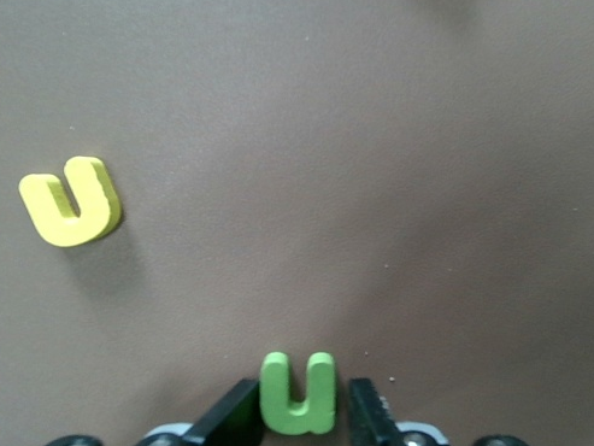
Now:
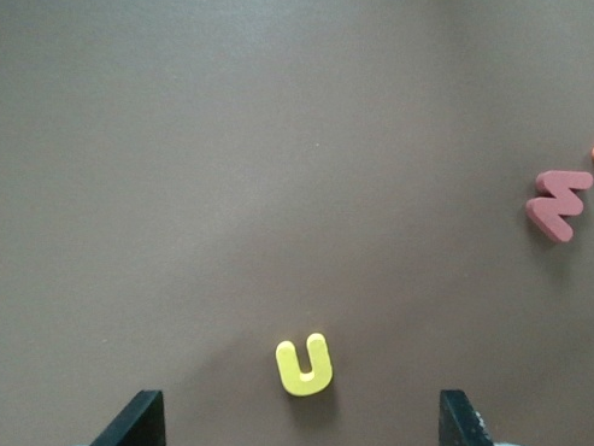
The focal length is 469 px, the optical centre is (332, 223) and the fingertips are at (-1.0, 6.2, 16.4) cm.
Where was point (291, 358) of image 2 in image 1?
[44, 197]
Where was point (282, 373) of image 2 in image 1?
[34, 216]
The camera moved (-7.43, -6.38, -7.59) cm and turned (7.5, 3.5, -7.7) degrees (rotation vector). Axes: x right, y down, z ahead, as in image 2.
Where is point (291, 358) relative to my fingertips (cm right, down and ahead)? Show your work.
In image 1: (44, 197)
Lens distortion: small
Without the rotation = (44, 197) rotated by (-7.5, -3.5, 7.7) degrees = (7, 217)
Parallax in x = 7 − 291 = -284 px
Pixels from centre = 7 − 332 = -325 px
Depth = (focal length × move right − pixels from centre × move ahead) ÷ parallax = (469 × (-7.43) − (-325) × (-7.59)) ÷ (-284) = (-3484.67 − 2466.75) ÷ (-284) = -5951.42 ÷ (-284) = 21.0 cm
Right of the camera = (x − centre x) × depth ÷ focal length = (291 − 332) × 21.0 ÷ 469 = -1.8 cm
Down from the camera = (y − centre y) × depth ÷ focal length = (358 − 223) × 21.0 ÷ 469 = 6.0 cm
Offset = (right, down, depth) − fingertips = (-1.8, 6.0, 21.0) − (-1.0, 6.2, 16.4) = (-0.8, -0.2, 4.6) cm
Between the fingers? no
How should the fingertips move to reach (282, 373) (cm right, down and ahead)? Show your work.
In image 1: (34, 216)
Lens distortion: small
Without the rotation = (34, 216) rotated by (-7.5, -3.5, 7.7) degrees = (-9, 235)
Parallax in x = -9 − 282 = -291 px
Pixels from centre = -9 − 332 = -341 px
Depth = (focal length × move right − pixels from centre × move ahead) ÷ parallax = (469 × (-7.43) − (-341) × (-7.59)) ÷ (-291) = (-3484.67 − 2588.19) ÷ (-291) = -6072.86 ÷ (-291) = 20.9 cm
Right of the camera = (x − centre x) × depth ÷ focal length = (282 − 332) × 20.9 ÷ 469 = -2.2 cm
Down from the camera = (y − centre y) × depth ÷ focal length = (373 − 223) × 20.9 ÷ 469 = 6.7 cm
Offset = (right, down, depth) − fingertips = (-2.2, 6.7, 20.9) − (-1.0, 6.2, 16.4) = (-1.2, 0.5, 4.5) cm
Between the fingers? no
